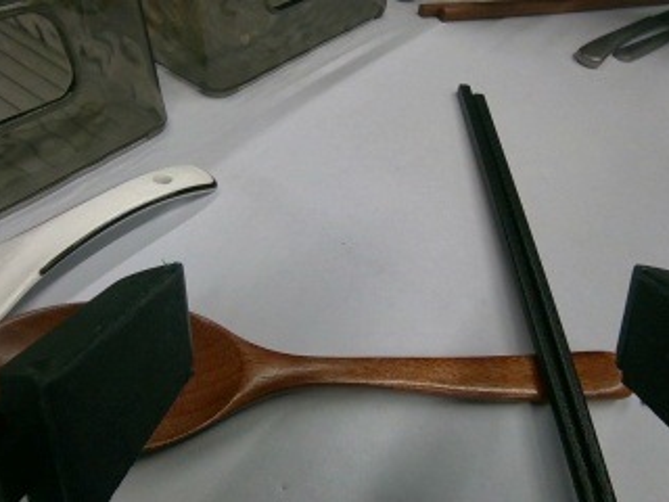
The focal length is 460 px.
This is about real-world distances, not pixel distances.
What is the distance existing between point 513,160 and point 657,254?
7.5cm

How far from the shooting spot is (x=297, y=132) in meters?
0.212

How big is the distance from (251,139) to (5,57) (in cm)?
11.5

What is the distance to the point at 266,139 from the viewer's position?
20.7 centimetres

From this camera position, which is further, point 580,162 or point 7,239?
point 580,162

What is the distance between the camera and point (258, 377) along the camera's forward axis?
12.7 cm

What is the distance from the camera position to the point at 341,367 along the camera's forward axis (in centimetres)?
13.2

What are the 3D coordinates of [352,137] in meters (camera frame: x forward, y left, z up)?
(0.214, -0.009, 0.054)

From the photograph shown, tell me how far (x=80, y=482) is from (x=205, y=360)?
0.214ft

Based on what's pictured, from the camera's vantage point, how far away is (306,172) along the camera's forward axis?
196 millimetres

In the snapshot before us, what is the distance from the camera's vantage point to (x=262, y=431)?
5.03 inches

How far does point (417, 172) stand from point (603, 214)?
0.087 m

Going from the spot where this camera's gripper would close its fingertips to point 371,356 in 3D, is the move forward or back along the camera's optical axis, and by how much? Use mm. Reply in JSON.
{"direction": "forward", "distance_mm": 23}

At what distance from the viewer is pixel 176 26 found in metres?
0.203

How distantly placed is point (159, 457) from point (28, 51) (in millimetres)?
194

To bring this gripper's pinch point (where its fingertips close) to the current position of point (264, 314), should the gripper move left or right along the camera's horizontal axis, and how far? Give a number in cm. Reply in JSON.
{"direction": "left", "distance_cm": 4.0}

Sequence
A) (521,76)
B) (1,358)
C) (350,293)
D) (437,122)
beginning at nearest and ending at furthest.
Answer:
(1,358)
(350,293)
(437,122)
(521,76)

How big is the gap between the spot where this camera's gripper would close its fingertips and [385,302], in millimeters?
47

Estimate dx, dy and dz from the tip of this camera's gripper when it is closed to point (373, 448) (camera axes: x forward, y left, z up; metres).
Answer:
(0.014, 0.006, -0.048)

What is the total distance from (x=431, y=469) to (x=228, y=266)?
9.3 centimetres

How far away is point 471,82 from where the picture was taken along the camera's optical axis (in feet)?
0.842

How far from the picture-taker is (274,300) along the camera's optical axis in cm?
15.5

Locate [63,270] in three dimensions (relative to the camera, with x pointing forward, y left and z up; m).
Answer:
(0.155, 0.089, -0.007)

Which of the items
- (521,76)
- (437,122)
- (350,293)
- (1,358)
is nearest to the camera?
(1,358)

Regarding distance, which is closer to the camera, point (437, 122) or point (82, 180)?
point (82, 180)

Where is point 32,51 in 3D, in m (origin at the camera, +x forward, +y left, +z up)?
(0.214, 0.137, 0.091)

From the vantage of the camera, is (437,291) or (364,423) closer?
(364,423)
